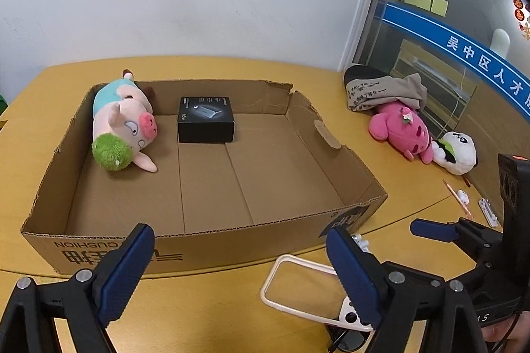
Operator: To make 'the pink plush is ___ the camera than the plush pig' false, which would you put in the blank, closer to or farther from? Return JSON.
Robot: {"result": "closer to"}
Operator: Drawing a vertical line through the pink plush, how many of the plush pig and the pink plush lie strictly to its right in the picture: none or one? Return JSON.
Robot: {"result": "none"}
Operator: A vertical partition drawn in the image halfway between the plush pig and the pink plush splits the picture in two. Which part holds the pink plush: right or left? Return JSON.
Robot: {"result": "right"}
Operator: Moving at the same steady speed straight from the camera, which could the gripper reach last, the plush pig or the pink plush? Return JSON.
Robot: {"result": "the pink plush"}
